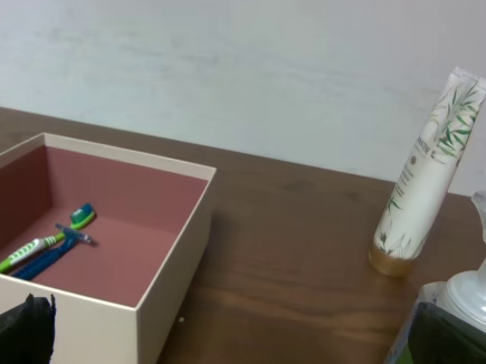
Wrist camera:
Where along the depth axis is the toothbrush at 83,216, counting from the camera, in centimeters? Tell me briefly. The distance between the lens and the toothbrush at 83,216 is 38.8 cm.
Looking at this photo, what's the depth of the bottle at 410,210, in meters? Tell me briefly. From the lens, the bottle at 410,210 is about 0.339 m away.
